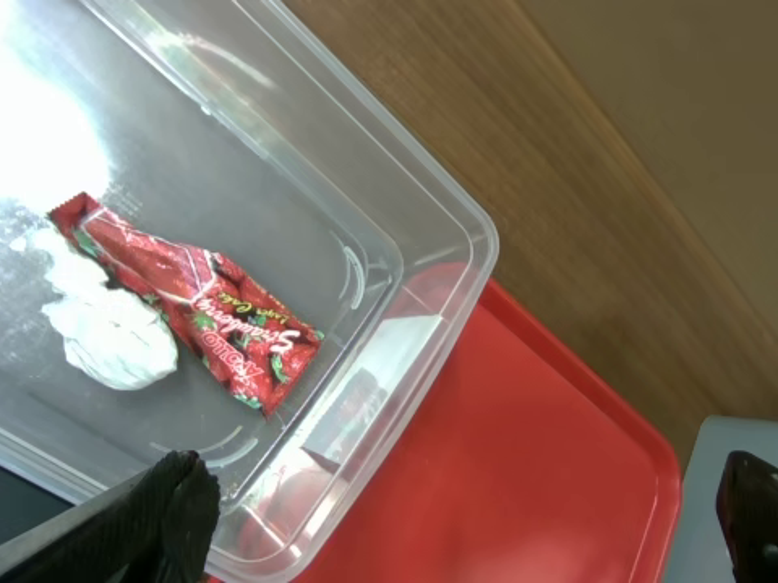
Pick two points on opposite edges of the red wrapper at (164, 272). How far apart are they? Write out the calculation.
Real size ≈ 13.5 cm
Endpoints: (75, 198), (296, 381)
Size in pixels = √((296 − 75)² + (381 − 198)²) = 287 px
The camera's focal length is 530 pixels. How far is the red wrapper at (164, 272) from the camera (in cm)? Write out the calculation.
Distance = focal length × real size / size in pixels = 530 × 13.5 / 287 = 24.9 cm
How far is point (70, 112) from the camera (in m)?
0.258
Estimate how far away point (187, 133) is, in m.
0.285
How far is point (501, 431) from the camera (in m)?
0.364
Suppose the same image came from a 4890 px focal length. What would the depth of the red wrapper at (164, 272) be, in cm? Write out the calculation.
Distance = focal length × real size / size in pixels = 4890 × 13.5 / 287 = 230.0 cm
